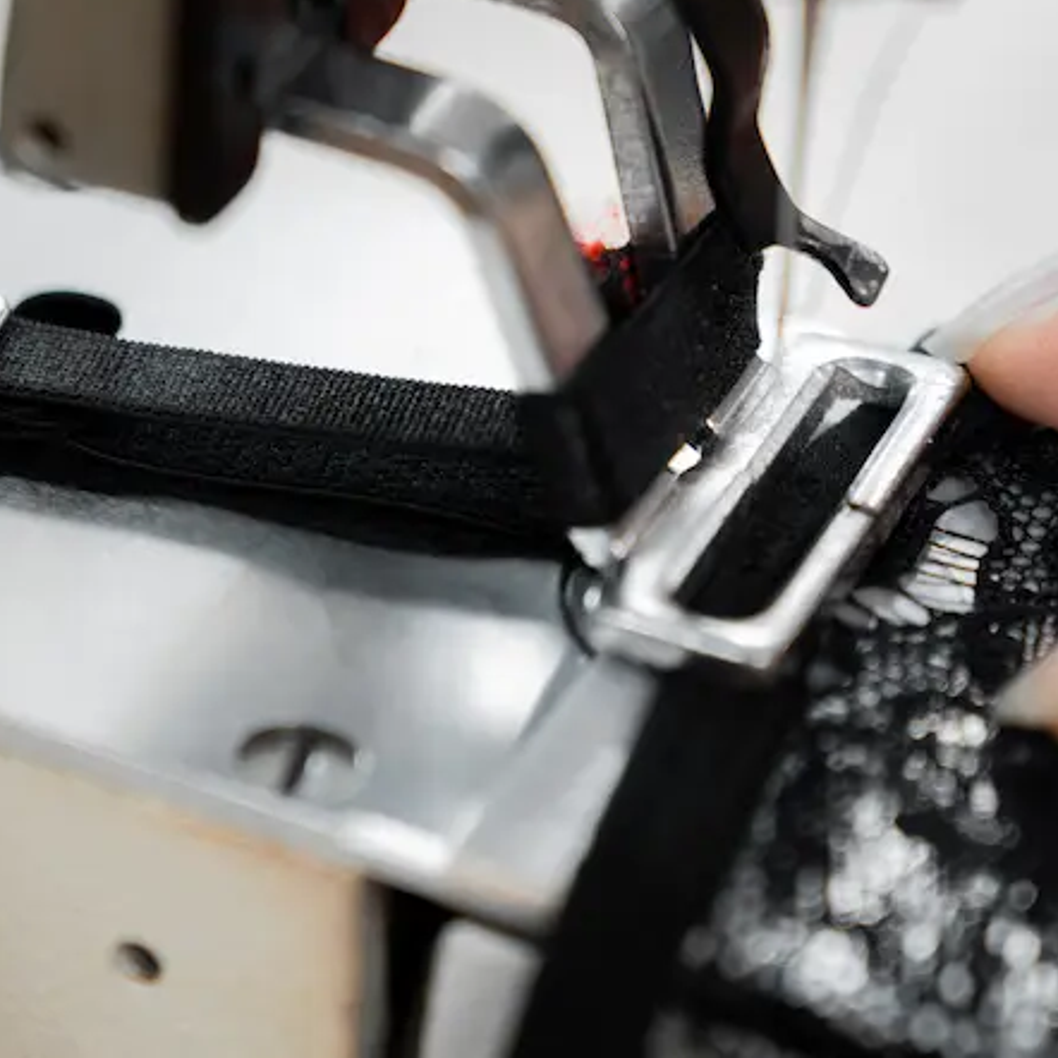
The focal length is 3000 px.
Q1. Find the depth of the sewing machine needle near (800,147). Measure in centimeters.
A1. Approximately 16.9 centimeters.

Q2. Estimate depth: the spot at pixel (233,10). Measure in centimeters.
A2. Approximately 15.4 centimeters.

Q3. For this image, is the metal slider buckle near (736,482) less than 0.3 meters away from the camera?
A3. Yes.

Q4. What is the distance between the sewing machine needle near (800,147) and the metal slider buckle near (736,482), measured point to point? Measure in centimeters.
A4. Approximately 1.9 centimeters.

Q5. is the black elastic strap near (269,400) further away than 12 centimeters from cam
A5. Yes.

